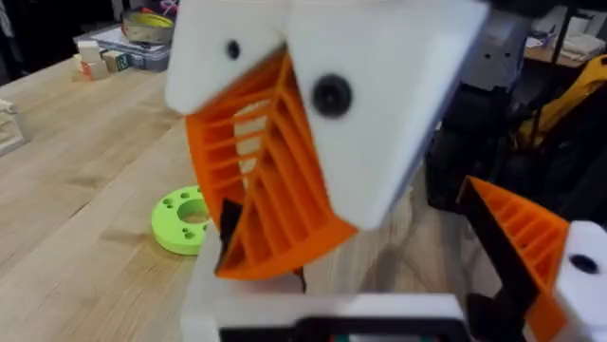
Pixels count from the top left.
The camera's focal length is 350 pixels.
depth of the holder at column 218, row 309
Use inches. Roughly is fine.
4 in
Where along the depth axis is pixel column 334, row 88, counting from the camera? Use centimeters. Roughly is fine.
10 cm
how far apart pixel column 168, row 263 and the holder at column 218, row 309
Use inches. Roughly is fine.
10 in
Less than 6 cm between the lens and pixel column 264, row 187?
no
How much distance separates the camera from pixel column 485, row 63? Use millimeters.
378 mm
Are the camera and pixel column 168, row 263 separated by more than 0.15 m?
yes
